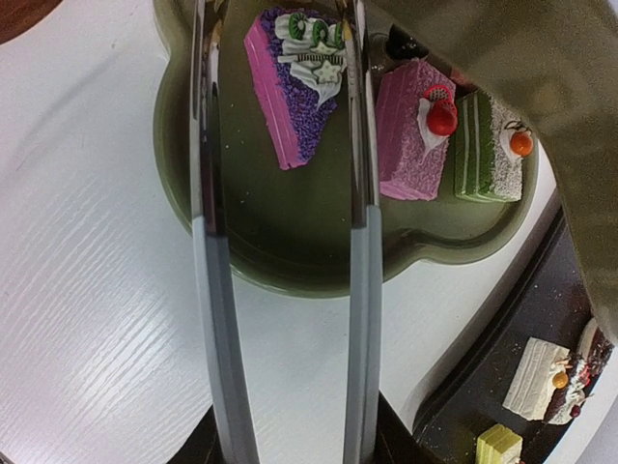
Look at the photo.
For alignment with the pink-and-purple cake slice @ (415, 120), what lateral step should the arm take? Tell me briefly.
Around 0.054 m right.

From this vantage point, how far off is the pink-and-purple cake slice @ (415, 120)? Tell me briefly.
0.141 m, roughly.

In the wrist-mounted camera's picture, how far above or below the tool's aim does the pink-and-purple cake slice @ (415, 120) appear? Answer in a sentence.
Offset is 0.072 m up.

